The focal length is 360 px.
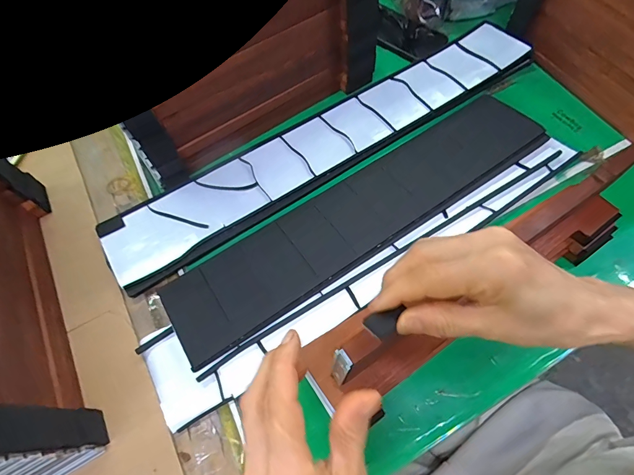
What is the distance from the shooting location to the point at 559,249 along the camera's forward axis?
376 millimetres

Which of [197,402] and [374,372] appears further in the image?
[197,402]

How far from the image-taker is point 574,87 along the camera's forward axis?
1.654 feet

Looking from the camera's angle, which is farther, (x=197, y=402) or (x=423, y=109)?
(x=423, y=109)

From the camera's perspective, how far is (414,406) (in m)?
0.330

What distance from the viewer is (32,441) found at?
0.248 meters

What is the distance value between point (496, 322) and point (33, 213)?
51.6 centimetres

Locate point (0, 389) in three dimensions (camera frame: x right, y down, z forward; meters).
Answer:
(-0.238, 0.114, 0.269)

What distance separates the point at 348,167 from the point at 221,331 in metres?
0.244

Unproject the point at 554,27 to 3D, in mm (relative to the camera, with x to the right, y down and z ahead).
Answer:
(327, -290, 493)

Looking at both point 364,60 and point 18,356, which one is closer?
point 18,356

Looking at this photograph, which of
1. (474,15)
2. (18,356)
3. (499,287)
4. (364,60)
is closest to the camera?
(499,287)

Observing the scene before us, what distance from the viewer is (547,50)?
518 mm

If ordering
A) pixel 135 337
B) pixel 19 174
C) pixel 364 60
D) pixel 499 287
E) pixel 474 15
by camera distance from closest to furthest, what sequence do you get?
pixel 499 287
pixel 135 337
pixel 19 174
pixel 364 60
pixel 474 15

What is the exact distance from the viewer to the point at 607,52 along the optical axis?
1.475 ft

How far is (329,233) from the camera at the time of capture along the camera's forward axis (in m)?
0.397

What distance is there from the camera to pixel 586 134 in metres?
0.477

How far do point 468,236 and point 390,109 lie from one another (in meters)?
0.347

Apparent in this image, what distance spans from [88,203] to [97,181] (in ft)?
0.121

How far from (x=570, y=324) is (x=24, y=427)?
349mm

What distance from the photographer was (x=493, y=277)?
0.182m

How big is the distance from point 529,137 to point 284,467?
1.503 feet

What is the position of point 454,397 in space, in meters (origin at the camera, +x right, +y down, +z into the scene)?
(0.128, 0.149, 0.331)
